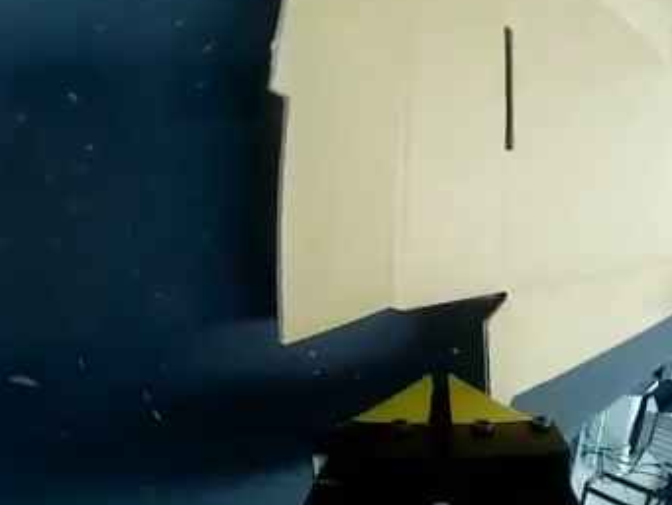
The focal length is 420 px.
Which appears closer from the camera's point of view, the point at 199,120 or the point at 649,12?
the point at 199,120

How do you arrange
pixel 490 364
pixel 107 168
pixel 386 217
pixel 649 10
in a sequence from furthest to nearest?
pixel 649 10 → pixel 490 364 → pixel 386 217 → pixel 107 168

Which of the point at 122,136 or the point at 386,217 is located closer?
the point at 122,136

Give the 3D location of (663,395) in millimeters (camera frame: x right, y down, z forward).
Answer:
(958, 465, 912)

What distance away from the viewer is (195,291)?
8.8 cm

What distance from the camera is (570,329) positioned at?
0.148 meters

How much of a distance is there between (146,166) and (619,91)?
202 millimetres

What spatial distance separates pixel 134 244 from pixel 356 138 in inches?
2.11

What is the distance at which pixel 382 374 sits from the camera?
0.112 metres

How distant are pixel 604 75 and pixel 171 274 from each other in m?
0.190

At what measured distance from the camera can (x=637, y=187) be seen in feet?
0.561

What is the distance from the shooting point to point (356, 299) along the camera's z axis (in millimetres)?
96

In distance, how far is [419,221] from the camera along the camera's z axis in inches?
4.32

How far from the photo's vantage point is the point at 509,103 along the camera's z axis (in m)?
0.122

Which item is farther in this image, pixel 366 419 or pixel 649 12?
pixel 649 12

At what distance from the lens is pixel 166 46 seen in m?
0.077

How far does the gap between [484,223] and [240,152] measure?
0.076 meters

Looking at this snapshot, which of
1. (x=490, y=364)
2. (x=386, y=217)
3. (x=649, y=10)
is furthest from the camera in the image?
(x=649, y=10)

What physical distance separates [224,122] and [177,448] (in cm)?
7.6

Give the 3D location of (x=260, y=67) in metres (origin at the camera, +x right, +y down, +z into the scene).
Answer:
(-0.019, -0.041, 0.087)

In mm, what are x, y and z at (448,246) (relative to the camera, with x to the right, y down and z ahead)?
(32, -2, 116)

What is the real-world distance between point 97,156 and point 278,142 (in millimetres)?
42

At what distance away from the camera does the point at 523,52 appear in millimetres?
123
